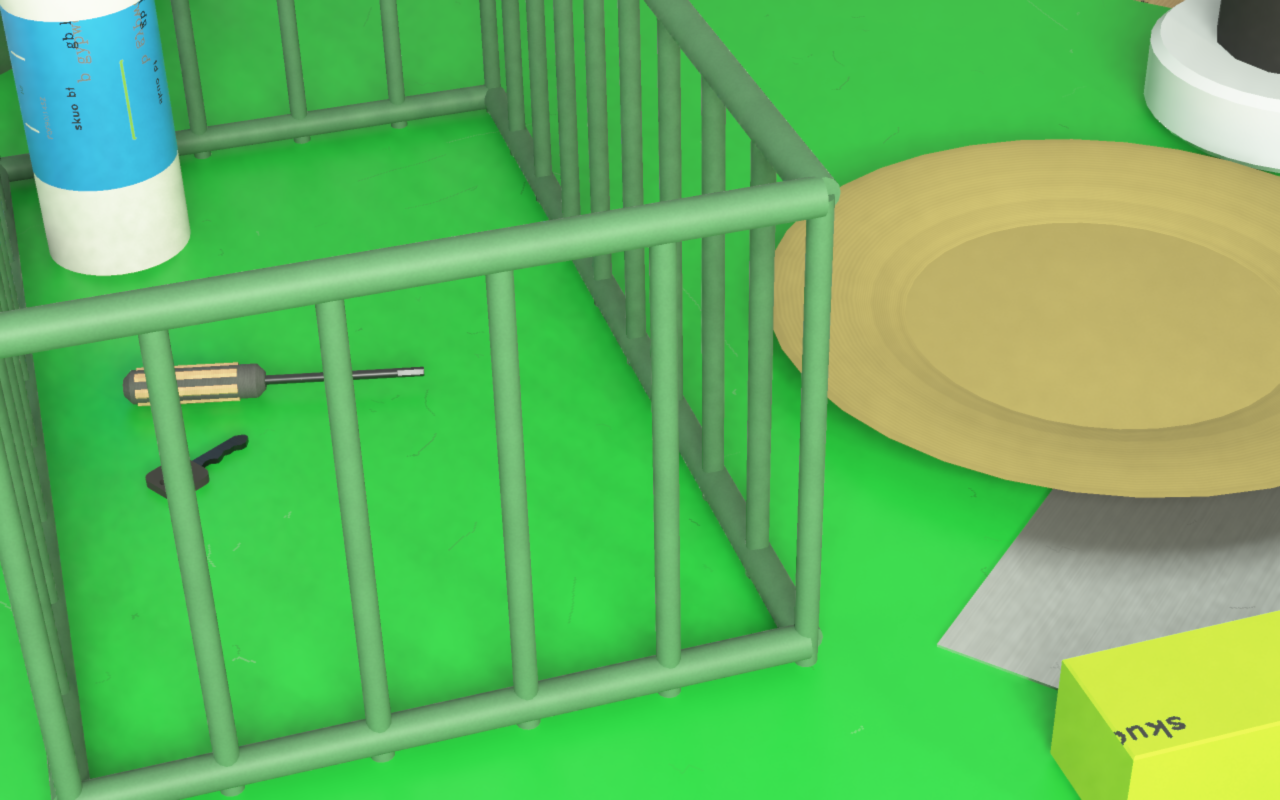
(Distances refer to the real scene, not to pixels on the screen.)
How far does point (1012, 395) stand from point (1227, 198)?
174mm

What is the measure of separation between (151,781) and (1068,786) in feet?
0.893

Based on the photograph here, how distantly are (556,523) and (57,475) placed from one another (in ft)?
0.610

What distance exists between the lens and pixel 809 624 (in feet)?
2.204

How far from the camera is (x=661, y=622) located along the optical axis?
0.654 m

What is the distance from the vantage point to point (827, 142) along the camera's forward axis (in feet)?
3.215

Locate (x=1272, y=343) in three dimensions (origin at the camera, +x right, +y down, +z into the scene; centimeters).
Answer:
(24.5, -2.2, 82.4)

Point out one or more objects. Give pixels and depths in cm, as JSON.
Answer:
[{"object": "screwdriver", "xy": [237, 381], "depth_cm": 80.5}]

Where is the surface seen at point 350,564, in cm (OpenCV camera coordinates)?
(-8.3, 4.7, 60.7)

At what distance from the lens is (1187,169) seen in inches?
36.31

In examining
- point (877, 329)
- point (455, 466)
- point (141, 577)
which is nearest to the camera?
point (141, 577)

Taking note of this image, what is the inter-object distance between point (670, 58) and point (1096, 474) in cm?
20.7

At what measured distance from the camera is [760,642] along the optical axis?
67.2 centimetres

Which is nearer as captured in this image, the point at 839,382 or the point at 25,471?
the point at 25,471

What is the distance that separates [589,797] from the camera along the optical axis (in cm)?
63.6

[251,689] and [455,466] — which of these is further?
[455,466]

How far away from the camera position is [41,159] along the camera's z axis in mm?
870

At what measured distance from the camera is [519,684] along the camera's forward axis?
65.0cm
